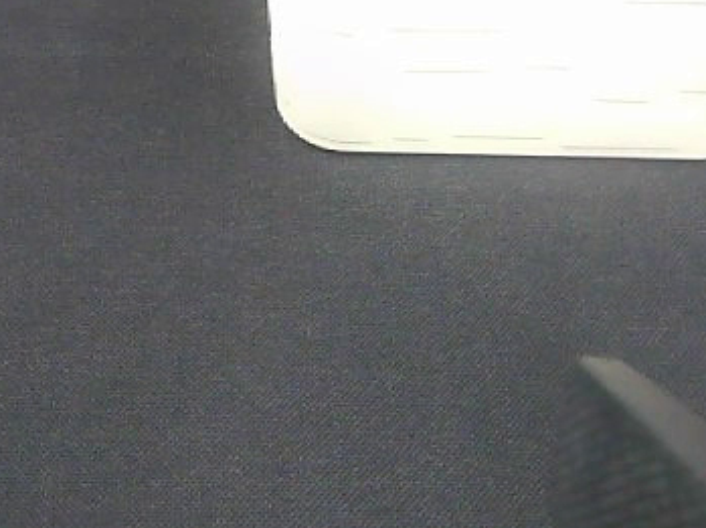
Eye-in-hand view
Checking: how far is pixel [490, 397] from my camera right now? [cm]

~39 cm

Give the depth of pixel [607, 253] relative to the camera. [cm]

~43 cm

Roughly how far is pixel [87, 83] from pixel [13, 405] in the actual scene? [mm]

~164 mm

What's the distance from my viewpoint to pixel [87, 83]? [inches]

~18 in

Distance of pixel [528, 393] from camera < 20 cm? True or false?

false

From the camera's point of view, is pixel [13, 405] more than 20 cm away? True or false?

true

